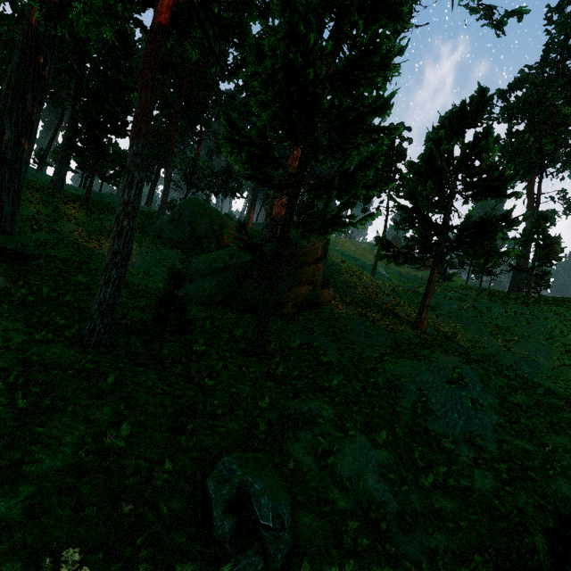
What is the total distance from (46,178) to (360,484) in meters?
50.1

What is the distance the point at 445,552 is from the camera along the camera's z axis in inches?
288

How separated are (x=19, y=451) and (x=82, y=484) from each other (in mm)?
1513

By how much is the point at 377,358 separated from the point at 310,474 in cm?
842

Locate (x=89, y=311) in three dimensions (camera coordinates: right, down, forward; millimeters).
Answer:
(-8076, 1085, 11773)

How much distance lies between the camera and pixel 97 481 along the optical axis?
553cm

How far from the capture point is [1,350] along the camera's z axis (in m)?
7.61

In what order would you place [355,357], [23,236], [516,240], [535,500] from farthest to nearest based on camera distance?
[516,240], [23,236], [355,357], [535,500]

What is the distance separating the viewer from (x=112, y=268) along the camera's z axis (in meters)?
10.0

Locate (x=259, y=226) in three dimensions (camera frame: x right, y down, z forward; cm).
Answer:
(-506, -1142, 5494)

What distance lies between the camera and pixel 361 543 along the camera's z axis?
247 inches

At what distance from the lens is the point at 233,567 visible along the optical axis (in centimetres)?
474

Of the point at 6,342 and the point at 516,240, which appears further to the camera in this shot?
the point at 516,240

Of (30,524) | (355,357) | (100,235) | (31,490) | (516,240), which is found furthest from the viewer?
(100,235)

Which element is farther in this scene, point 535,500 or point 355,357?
point 355,357

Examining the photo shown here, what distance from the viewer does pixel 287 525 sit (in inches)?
220

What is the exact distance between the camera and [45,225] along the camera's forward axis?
767 inches

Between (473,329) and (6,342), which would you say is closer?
(6,342)

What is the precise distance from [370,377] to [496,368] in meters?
9.20

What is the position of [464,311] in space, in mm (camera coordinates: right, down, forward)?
(16780, 2469, 26781)

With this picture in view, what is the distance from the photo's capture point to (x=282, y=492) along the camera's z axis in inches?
238

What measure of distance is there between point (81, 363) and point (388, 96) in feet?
47.8

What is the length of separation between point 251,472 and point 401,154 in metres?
44.5
